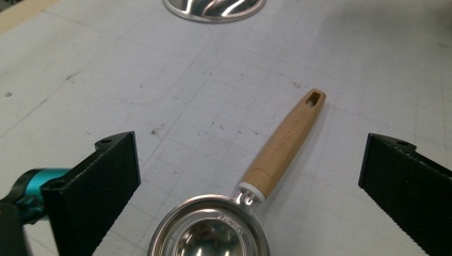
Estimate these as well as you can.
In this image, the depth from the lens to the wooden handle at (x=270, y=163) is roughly 16.4 cm.
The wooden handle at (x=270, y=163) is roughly 2.3 cm across.
